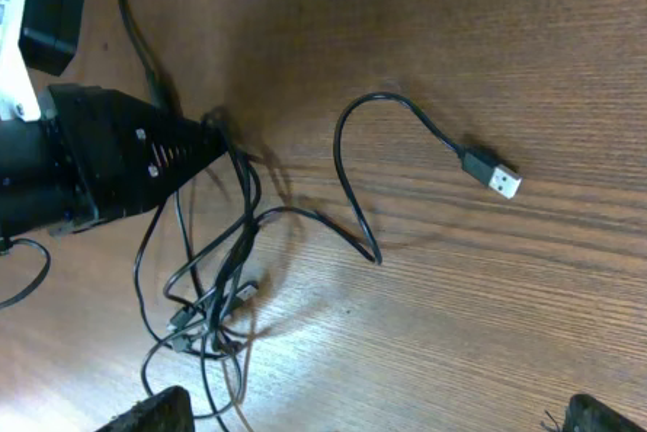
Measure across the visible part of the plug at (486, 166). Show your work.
True size ≈ 3.4 cm
Edge pixels: (461, 149), (517, 188)
Apparent size = √((517 - 461)² + (188 - 149)²) = 68 px
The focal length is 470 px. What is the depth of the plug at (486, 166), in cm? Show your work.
Depth = focal length × true size / apparent size = 470 × 3.4 / 68 = 23.5 cm
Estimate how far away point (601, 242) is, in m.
0.211
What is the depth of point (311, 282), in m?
0.309
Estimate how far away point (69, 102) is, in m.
0.224
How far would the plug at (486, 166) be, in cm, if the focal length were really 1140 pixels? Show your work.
Depth = focal length × true size / apparent size = 1140 × 3.4 / 68 = 57.0 cm
